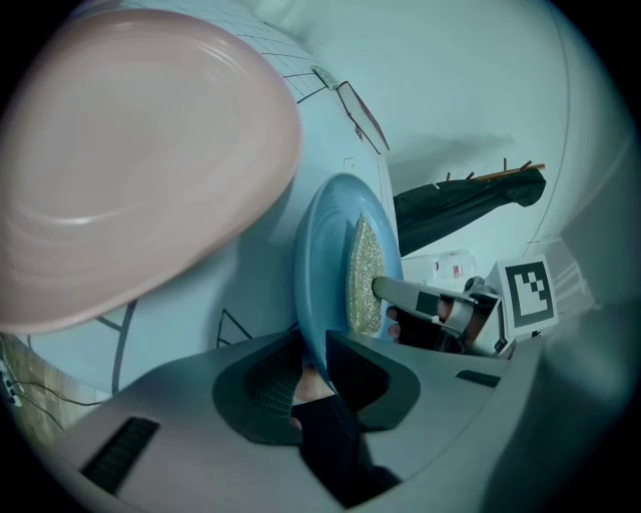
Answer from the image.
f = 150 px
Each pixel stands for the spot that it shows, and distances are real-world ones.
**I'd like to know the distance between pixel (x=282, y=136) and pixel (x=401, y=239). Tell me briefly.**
Roughly 0.897 m.

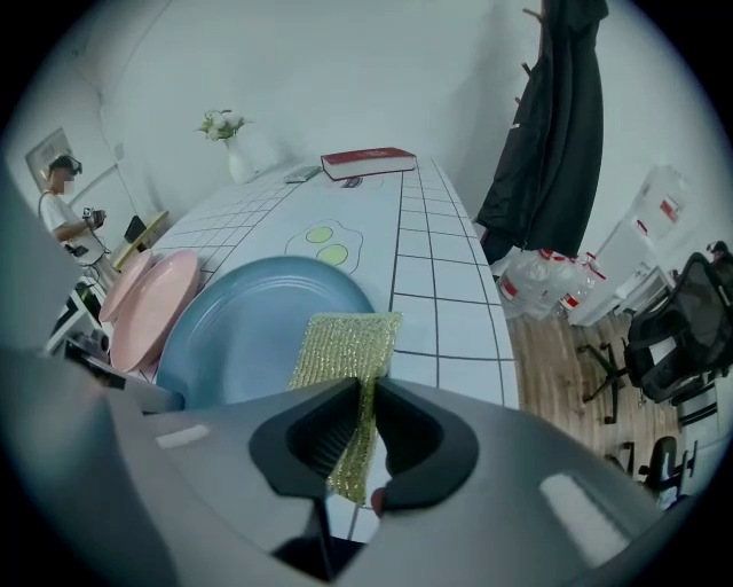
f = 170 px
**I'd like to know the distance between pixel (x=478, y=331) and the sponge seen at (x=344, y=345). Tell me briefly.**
Roughly 0.143 m.

